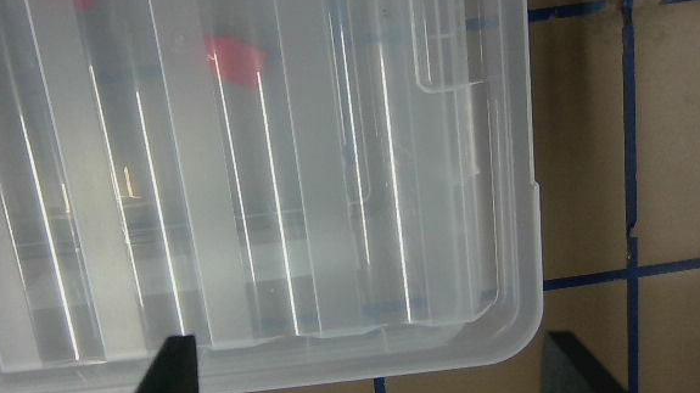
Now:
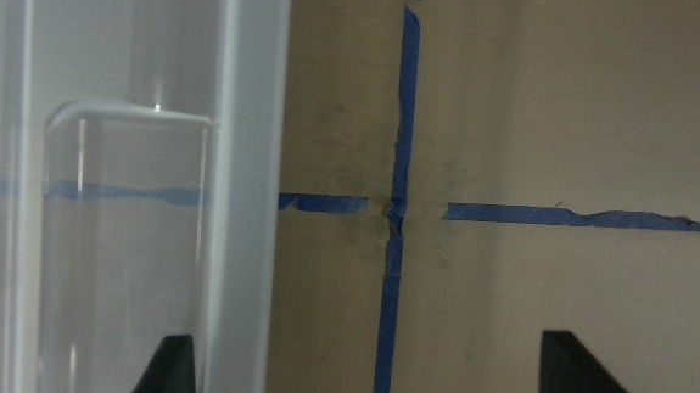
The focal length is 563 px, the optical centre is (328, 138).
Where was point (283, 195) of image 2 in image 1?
[546, 9]
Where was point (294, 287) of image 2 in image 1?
[561, 73]
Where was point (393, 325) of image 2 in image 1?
[633, 87]
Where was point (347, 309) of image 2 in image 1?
[600, 82]
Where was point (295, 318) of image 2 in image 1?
[565, 94]
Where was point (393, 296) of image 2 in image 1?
[631, 66]
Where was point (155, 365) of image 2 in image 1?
on the gripper
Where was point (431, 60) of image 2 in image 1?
out of view
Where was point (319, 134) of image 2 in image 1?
out of view
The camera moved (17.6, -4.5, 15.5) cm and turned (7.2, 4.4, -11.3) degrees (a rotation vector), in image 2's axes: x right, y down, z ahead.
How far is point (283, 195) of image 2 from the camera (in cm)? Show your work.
Match in image 1: (546, 9)
Lens distortion: small
With the camera's turn undone = (546, 9) rotated by (-7.2, -4.4, 11.3) degrees = (508, 123)
Disparity in x = 508 - 283 = 225 px
Pixels from centre = 508 - 328 = 180 px
Depth = (focal length * move right - pixels from centre * move ahead) / disparity = (563 * 17.6 - 180 * 15.5) / 225 = (9908.8 - 2790) / 225 = 7118.8 / 225 = 31.6 cm
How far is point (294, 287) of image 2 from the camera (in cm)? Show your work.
Match in image 1: (561, 73)
Lens distortion: small
With the camera's turn undone = (561, 73) rotated by (-7.2, -4.4, 11.3) degrees = (513, 186)
Disparity in x = 513 - 294 = 219 px
Pixels from centre = 513 - 328 = 185 px
Depth = (focal length * move right - pixels from centre * move ahead) / disparity = (563 * 17.6 - 185 * 15.5) / 219 = (9908.8 - 2867.5) / 219 = 7041.3 / 219 = 32.2 cm
